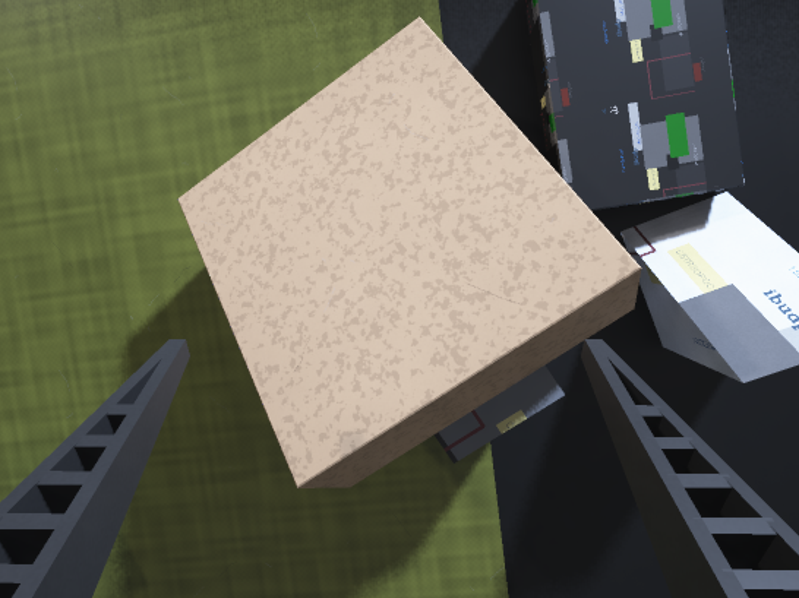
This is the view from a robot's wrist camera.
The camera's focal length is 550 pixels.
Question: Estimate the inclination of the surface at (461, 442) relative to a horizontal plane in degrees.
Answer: 0

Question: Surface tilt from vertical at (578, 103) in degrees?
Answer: 90

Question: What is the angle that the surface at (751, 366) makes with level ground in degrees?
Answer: 50

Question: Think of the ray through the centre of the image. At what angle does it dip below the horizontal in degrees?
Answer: 83

